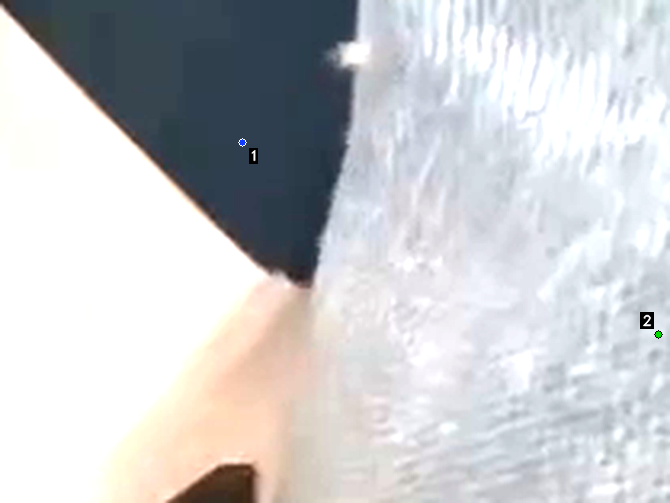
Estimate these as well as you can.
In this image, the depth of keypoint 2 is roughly 6.6 centimetres.
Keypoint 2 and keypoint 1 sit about 4.3 centimetres from each other.
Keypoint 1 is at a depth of 9.5 centimetres.
